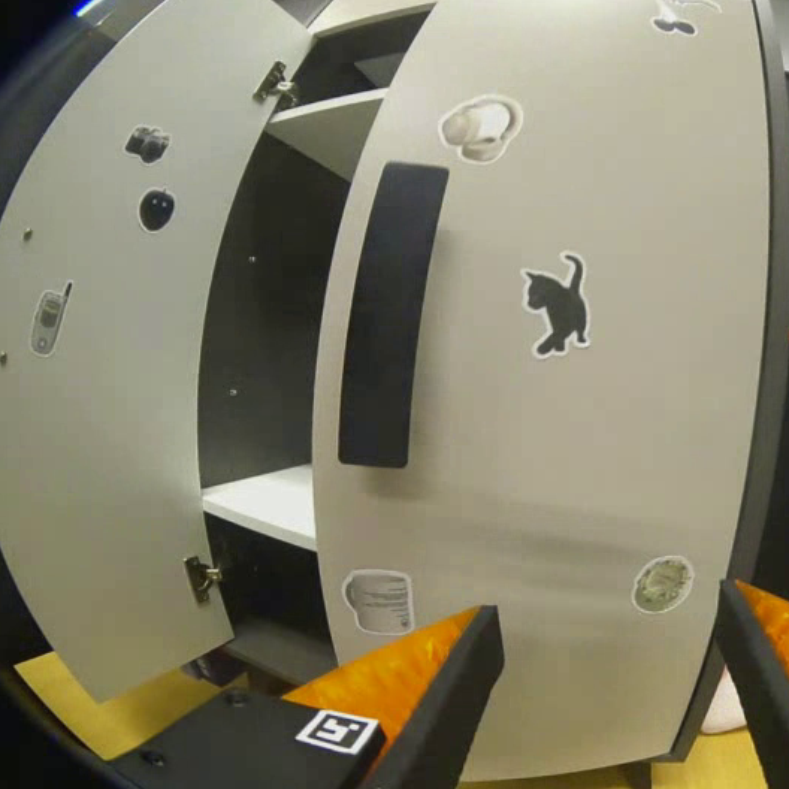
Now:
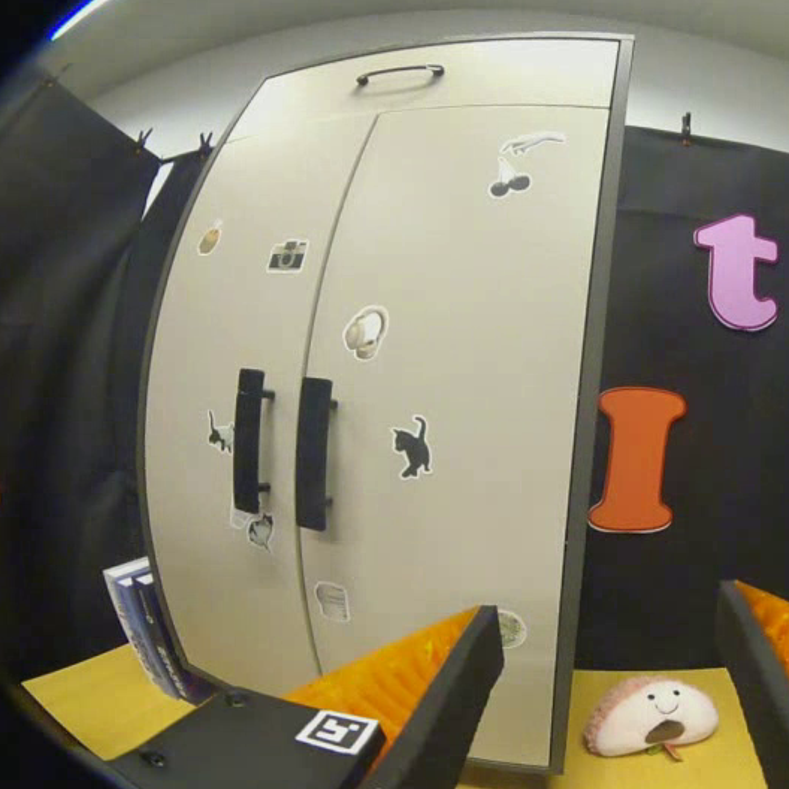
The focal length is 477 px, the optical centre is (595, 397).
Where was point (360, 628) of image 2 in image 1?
[453, 582]
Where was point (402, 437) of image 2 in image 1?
[541, 285]
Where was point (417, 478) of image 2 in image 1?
[563, 354]
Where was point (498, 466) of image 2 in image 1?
[676, 341]
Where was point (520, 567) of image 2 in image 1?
[695, 487]
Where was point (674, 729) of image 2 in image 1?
hidden
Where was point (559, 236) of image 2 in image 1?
[730, 88]
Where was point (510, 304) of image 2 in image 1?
[684, 146]
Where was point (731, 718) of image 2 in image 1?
out of view
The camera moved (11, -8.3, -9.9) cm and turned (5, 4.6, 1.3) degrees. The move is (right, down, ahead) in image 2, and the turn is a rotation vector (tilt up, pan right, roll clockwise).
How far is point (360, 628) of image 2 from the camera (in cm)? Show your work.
In image 1: (453, 582)
Lens distortion: too large to triangulate
Estimated depth: about 36.9 cm
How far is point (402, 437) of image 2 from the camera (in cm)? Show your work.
In image 1: (541, 285)
Lens distortion: too large to triangulate
Estimated depth: about 38.8 cm
